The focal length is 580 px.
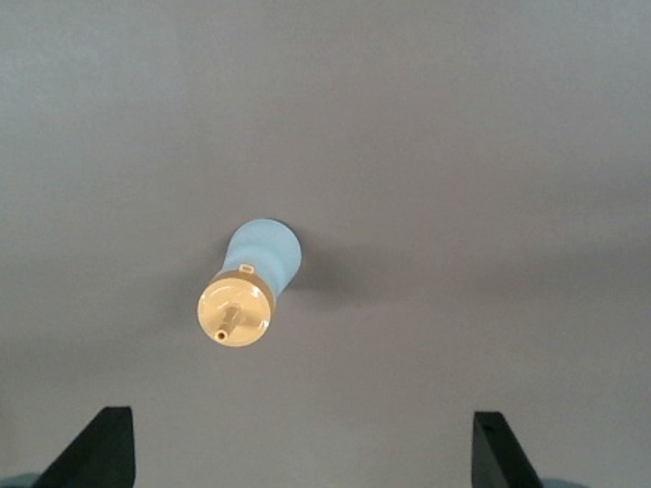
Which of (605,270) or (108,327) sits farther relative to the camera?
(108,327)

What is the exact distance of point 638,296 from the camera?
0.569 meters

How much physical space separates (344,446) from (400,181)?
11.47 inches

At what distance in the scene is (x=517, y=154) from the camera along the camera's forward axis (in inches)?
21.19

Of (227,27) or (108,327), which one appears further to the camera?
(108,327)

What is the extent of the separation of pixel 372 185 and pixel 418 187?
4.4 cm

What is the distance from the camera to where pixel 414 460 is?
62.7 cm

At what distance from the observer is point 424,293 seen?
1.896 feet

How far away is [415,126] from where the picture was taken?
535 mm

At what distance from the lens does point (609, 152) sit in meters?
0.534

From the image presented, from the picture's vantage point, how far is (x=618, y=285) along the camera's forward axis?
1.860 ft

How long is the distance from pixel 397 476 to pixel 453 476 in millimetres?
60

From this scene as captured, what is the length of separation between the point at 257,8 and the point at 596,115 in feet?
1.081

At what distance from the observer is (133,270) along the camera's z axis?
0.585 meters

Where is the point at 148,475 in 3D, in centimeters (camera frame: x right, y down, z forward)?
(-19.2, 25.1, 64.5)

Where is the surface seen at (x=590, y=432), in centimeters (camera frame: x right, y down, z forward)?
(28.1, 19.9, 60.9)

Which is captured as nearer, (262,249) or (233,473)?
(262,249)

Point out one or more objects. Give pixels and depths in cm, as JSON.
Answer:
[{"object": "sauce bottle", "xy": [248, 285], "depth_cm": 41.2}]
